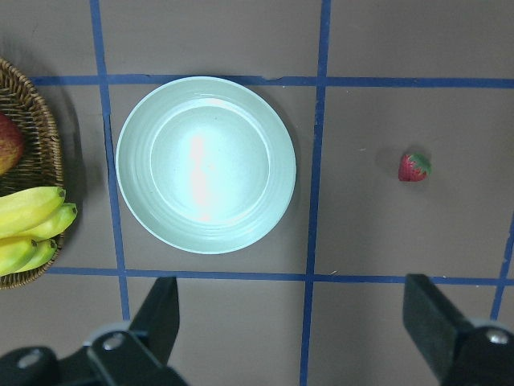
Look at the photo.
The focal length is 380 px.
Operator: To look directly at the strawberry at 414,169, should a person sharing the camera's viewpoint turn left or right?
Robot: right
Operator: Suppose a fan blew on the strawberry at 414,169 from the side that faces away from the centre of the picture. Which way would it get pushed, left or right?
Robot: left
